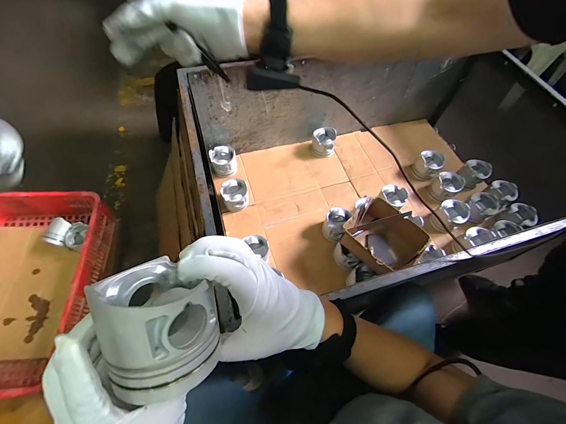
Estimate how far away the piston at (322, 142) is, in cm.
112.3
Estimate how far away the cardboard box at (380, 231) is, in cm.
82.9
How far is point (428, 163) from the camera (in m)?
1.048
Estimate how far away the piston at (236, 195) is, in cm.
98.2
